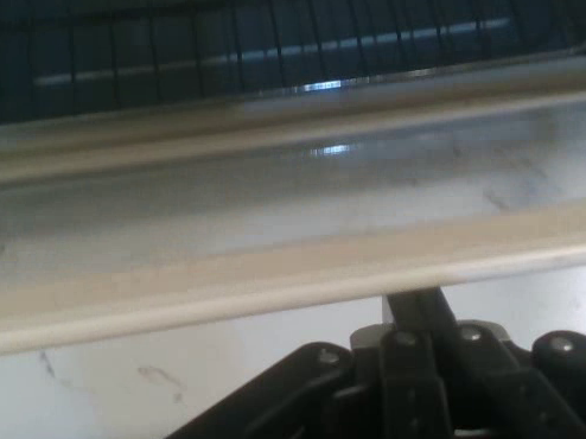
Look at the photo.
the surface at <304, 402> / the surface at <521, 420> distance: 3.6 cm
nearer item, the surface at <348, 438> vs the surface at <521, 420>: the surface at <521, 420>
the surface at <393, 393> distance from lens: 11.4 cm
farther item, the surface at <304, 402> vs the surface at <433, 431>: the surface at <304, 402>
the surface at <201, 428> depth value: 11.2 cm
